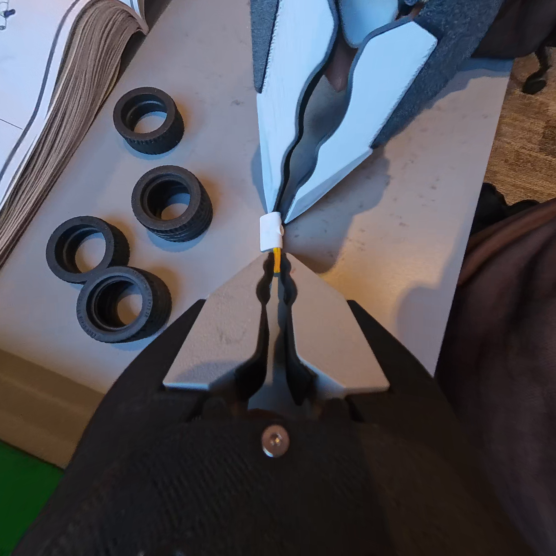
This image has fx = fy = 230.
Say how far the surface at <149, 504> is from the surface at <227, 325>. Report lengths in cm. Tell me briefly.
Answer: Roughly 4.8 cm in a straight line.
Measure how far the surface at <301, 164> and the surface at <543, 490> are from each other. Report lengths in cm. Tell me briefly.
Answer: About 21.3 cm apart.
ok so the surface at <543, 490> and the surface at <11, 203>, which one is further away from the camera in this shot
Tell me briefly.
Answer: The farther one is the surface at <11, 203>.
Estimate how far the surface at <11, 203> lies from the surface at <484, 408> in the physical scene. Report lengths in cm. Tell me briefly.
Answer: approx 30.8 cm
What is the depth value of the surface at <227, 325>? Report lengths in cm. Tell me briefly.
Answer: Approximately 8.4 cm.
